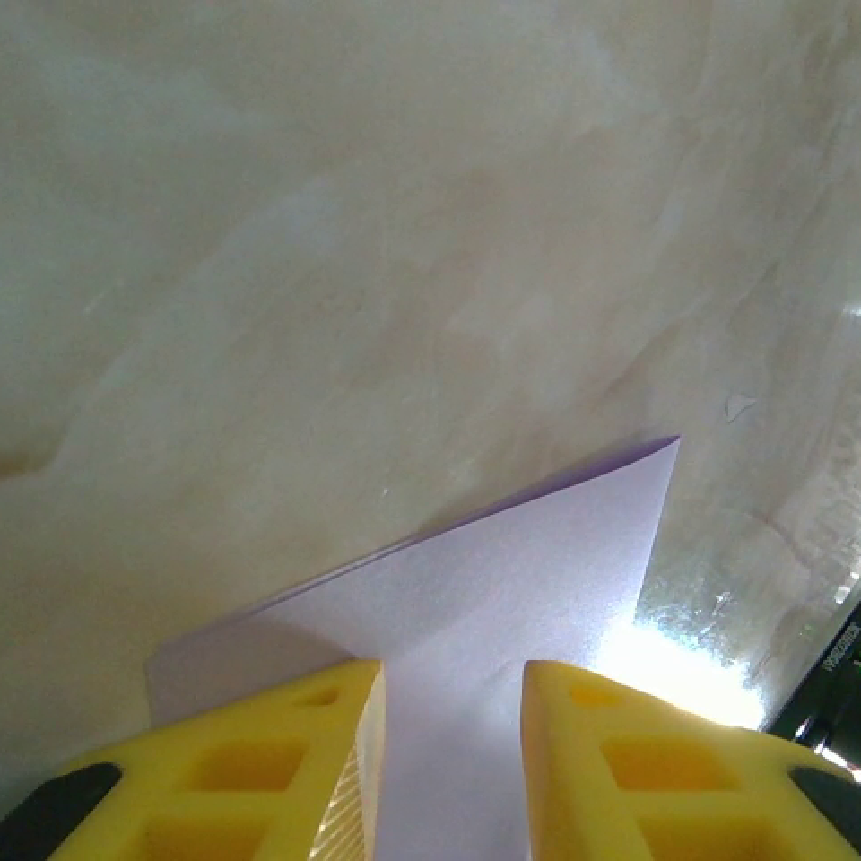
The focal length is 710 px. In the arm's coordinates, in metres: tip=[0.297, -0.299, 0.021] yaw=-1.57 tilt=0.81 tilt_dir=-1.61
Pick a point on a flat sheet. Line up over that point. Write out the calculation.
Flat sheet: pixel (494, 574)
Going straight down, the gripper lands at: (409, 662)
Gap right in the picture ≈ 0.017 m
Gap up in the picture ≈ 0.006 m
Picture right, in the arm's axes = (cos(yaw), sin(yaw)) = (cos(-1.57), sin(-1.57)) = (0.001, -1.000)
Picture up, in the arm's axes = (-sin(yaw), cos(yaw)) = (1.000, 0.001)
Move = gap right × picture right + gap up × picture up = 0.017 × (0.001, -1.000) + 0.006 × (1.000, 0.001) = (0.006, -0.017) m
New position = tip + move = (0.297, -0.299) + (0.006, -0.017) = (0.303, -0.316) m
Distance to move = √(0.006² + (-0.017)²) = 0.018 m
Lined up before the move (within 0.02 m)? 0.018 < 0.02, so yes
